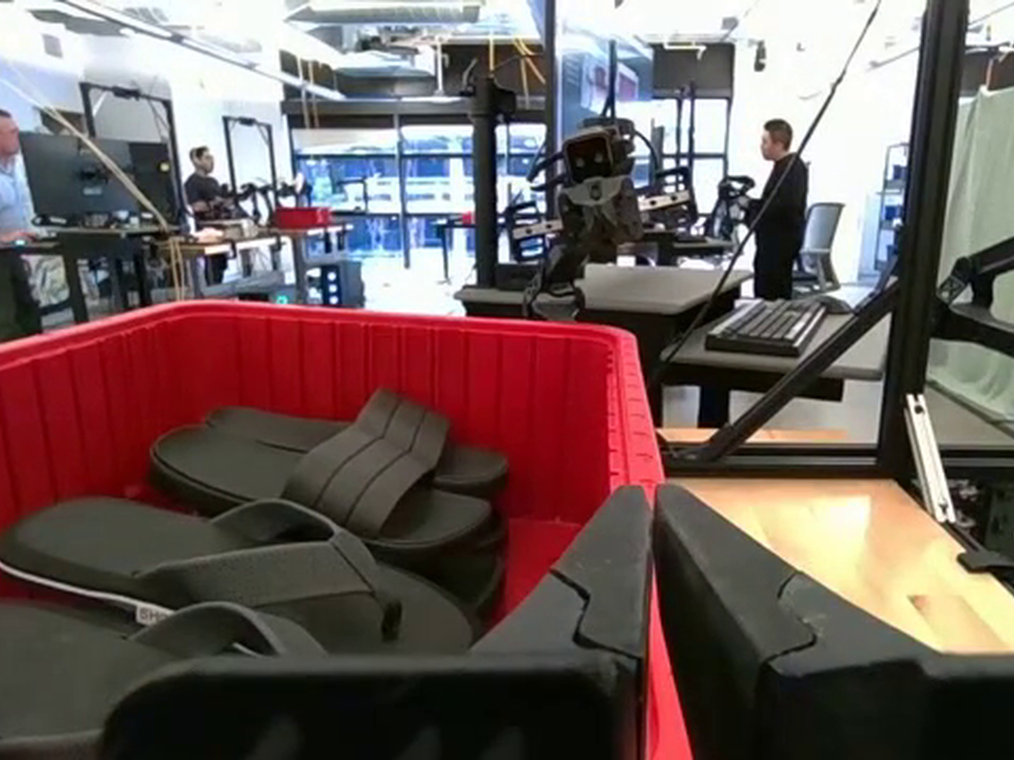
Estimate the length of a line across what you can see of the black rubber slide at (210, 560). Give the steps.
Actual size ≈ 25.6 cm
Edge pixels: (10, 529), (452, 599)
Size in the image = √((452 − 10)² + (599 − 529)²) = 448 px
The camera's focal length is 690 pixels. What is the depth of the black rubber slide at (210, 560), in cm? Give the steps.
Distance from the camera = focal length × actual size ÷ size in the image = 690 × 25.6 ÷ 448 = 39.4 cm
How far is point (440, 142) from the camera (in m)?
5.79
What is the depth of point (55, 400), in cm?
47.5
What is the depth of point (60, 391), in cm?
47.9
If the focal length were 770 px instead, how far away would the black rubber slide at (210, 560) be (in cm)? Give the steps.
Distance from the camera = focal length × actual size ÷ size in the image = 770 × 25.6 ÷ 448 = 44.0 cm
